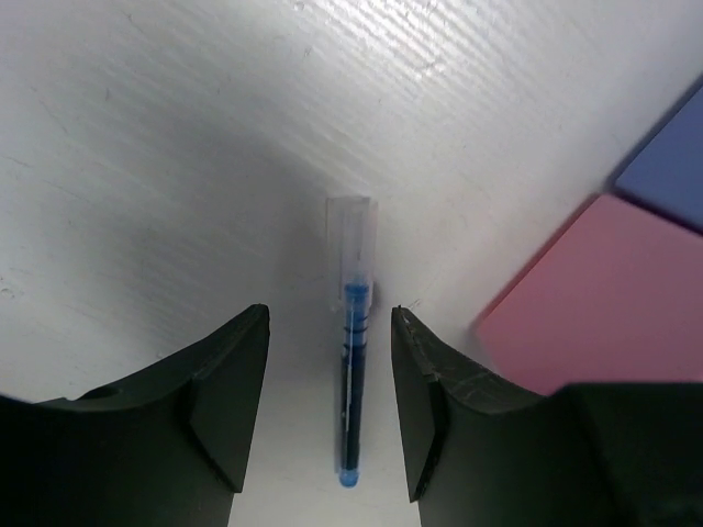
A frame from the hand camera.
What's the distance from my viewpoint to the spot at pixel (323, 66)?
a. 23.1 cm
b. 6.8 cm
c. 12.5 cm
c. 12.5 cm
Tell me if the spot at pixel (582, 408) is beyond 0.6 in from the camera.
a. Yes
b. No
a. Yes
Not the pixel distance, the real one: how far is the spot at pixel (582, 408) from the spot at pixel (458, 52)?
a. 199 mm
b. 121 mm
b. 121 mm
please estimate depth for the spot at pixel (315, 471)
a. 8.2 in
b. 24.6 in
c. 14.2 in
a. 8.2 in
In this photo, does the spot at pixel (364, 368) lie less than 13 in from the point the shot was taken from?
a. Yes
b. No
a. Yes
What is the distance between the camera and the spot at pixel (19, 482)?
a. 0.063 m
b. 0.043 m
b. 0.043 m
